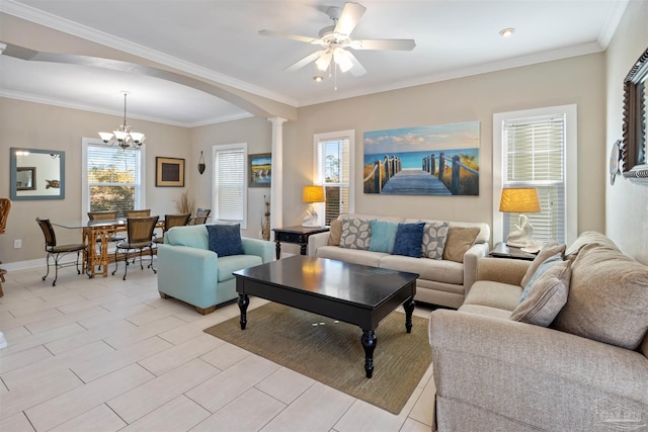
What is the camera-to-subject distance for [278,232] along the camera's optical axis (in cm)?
481

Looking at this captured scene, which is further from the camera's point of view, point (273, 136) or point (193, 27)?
point (273, 136)

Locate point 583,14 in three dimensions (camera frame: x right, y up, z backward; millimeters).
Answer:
(2200, 1706, -2746)

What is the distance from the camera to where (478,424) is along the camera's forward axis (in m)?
1.46

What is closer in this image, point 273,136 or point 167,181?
point 273,136

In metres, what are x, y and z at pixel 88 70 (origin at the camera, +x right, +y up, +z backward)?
(-2.92, 1.81, -4.03)

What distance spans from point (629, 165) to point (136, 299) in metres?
4.61

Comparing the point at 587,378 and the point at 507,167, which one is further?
the point at 507,167

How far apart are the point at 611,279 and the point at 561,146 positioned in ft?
8.97

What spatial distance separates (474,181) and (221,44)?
3.24 m

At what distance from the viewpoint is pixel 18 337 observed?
271 cm

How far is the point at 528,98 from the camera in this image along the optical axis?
3613mm

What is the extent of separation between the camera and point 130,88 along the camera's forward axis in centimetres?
475

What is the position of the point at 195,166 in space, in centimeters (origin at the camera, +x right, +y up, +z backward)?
(-288, 112, -729)

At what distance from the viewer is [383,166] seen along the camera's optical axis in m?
4.61

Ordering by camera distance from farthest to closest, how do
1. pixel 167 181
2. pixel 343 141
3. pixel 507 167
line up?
pixel 167 181
pixel 343 141
pixel 507 167

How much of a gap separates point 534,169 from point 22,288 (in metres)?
6.29

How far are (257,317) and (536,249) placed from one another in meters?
2.85

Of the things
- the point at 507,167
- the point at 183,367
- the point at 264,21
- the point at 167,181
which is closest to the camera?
the point at 183,367

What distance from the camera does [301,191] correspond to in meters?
5.48

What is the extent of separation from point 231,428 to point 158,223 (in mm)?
4587

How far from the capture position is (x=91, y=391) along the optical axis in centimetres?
201

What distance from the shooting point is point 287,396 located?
199 cm
